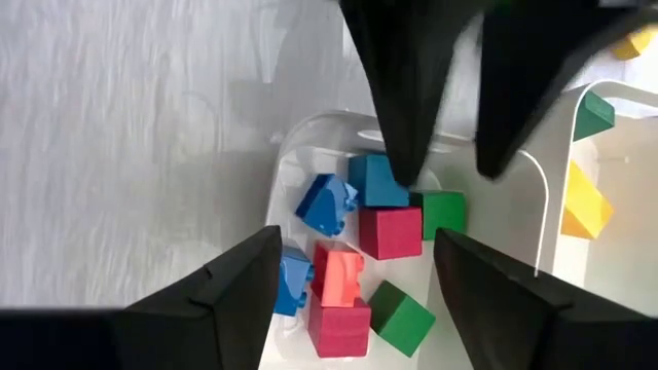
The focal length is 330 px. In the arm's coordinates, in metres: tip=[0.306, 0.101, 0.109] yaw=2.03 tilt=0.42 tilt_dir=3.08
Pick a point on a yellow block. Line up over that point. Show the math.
Yellow block: at (588, 209)
Spot straight below the gripper: (315, 217)
Gap right in the picture ≈ 0.205 m
Gap up in the picture ≈ 0.001 m
Picture right, in the arm's axes = (cos(yaw), sin(yaw)) = (cos(2.03), sin(2.03)) = (-0.443, 0.896)
Picture up, in the arm's axes = (-sin(yaw), cos(yaw)) = (-0.896, -0.443)
Move = gap right · picture right + gap up · picture up = 0.205 · (-0.443, 0.896) + 0.001 · (-0.896, -0.443) = (-0.092, 0.183) m
New position = tip + move = (0.306, 0.101) + (-0.092, 0.183) = (0.214, 0.284) m
Length of the move = √((-0.092)² + 0.183²) = 0.205 m
Lined up before moving (within 0.02 m)? 0.205 ≥ 0.02, so no
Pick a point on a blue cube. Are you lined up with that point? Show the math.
Blue cube: at (371, 179)
Spot straight below the gripper: (315, 217)
Gap right in the picture ≈ 0.034 m
Gap up in the picture ≈ 0.022 m
Picture right, in the arm's axes = (cos(yaw), sin(yaw)) = (cos(2.03), sin(2.03)) = (-0.443, 0.896)
Picture up, in the arm's axes = (-sin(yaw), cos(yaw)) = (-0.896, -0.443)
Move = gap right · picture right + gap up · picture up = 0.034 · (-0.443, 0.896) + 0.022 · (-0.896, -0.443) = (-0.035, 0.021) m
New position = tip + move = (0.306, 0.101) + (-0.035, 0.021) = (0.271, 0.122) m
Length of the move = √((-0.035)² + 0.021²) = 0.041 m
Lined up (within 0.02 m)? 0.041 ≥ 0.02, so no
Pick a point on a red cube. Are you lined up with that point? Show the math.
Red cube: at (389, 225)
Spot straight below the gripper: (315, 217)
Gap right in the picture ≈ 0.044 m
Gap up in the picture ≈ -0.005 m
Picture right, in the arm's axes = (cos(yaw), sin(yaw)) = (cos(2.03), sin(2.03)) = (-0.443, 0.896)
Picture up, in the arm's axes = (-sin(yaw), cos(yaw)) = (-0.896, -0.443)
Move = gap right · picture right + gap up · picture up = 0.044 · (-0.443, 0.896) + (-0.005) · (-0.896, -0.443) = (-0.015, 0.042) m
New position = tip + move = (0.306, 0.101) + (-0.015, 0.042) = (0.291, 0.143) m
Length of the move = √((-0.015)² + 0.042²) = 0.045 m
Lined up (within 0.02 m)? 0.045 ≥ 0.02, so no
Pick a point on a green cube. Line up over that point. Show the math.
Green cube: at (401, 319)
Spot straight below the gripper: (315, 217)
Gap right in the picture ≈ 0.055 m
Gap up in the picture ≈ -0.065 m
Picture right, in the arm's axes = (cos(yaw), sin(yaw)) = (cos(2.03), sin(2.03)) = (-0.443, 0.896)
Picture up, in the arm's axes = (-sin(yaw), cos(yaw)) = (-0.896, -0.443)
Move = gap right · picture right + gap up · picture up = 0.055 · (-0.443, 0.896) + (-0.065) · (-0.896, -0.443) = (0.034, 0.078) m
New position = tip + move = (0.306, 0.101) + (0.034, 0.078) = (0.340, 0.179) m
Length of the move = √(0.034² + 0.078²) = 0.085 m
Lined up before moving (within 0.02 m)? 0.085 ≥ 0.02, so no
